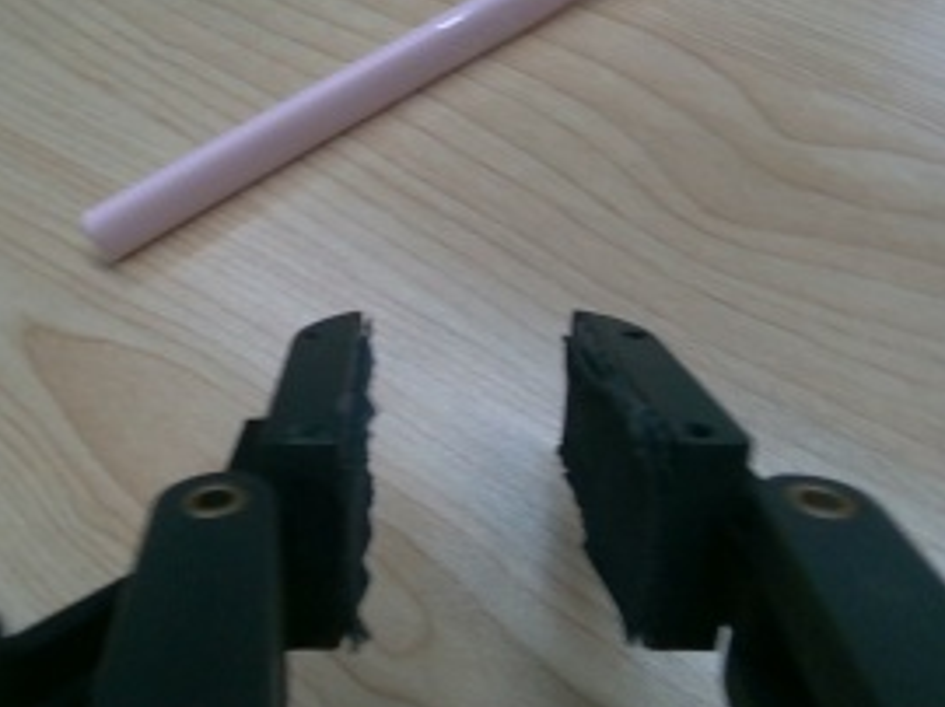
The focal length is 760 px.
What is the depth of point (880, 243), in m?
0.139
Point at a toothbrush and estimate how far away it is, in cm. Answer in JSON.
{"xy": [414, 61], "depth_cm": 17.1}
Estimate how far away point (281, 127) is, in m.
0.164
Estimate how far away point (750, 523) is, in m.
0.070
